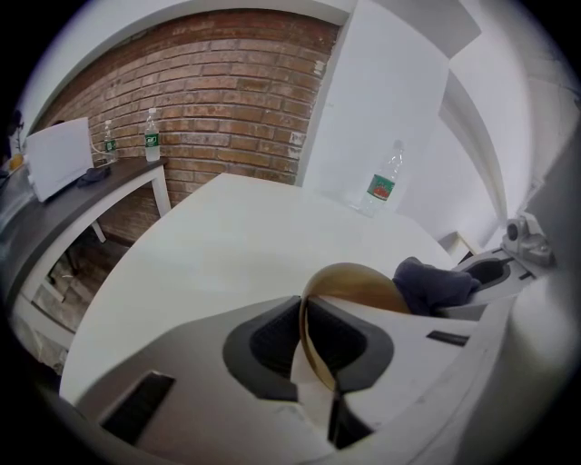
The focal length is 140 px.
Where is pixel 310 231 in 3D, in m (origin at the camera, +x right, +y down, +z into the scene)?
(0.028, 0.004, 0.247)

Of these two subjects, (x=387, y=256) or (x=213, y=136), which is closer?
(x=387, y=256)

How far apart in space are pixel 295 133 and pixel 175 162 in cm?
54.5

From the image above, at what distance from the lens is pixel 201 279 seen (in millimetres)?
125

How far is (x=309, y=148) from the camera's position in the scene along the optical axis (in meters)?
0.40

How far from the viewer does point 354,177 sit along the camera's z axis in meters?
0.41

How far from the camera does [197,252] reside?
0.15 meters

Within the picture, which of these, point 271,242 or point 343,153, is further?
point 343,153

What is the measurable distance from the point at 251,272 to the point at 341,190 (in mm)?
387

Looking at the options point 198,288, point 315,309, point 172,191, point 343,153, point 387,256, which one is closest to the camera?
point 315,309

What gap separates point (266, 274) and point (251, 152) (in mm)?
526

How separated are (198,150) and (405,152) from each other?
796 millimetres

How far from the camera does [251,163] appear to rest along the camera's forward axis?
525 millimetres

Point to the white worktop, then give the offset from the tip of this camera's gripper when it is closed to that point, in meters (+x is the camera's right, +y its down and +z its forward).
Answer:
(201, 255), offset (-0.125, -0.021, 0.037)

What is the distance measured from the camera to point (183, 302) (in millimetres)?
100

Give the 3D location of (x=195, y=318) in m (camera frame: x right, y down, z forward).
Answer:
(-0.090, 0.081, 0.094)

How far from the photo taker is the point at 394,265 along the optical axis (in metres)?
0.23

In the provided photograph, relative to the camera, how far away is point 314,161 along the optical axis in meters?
0.38
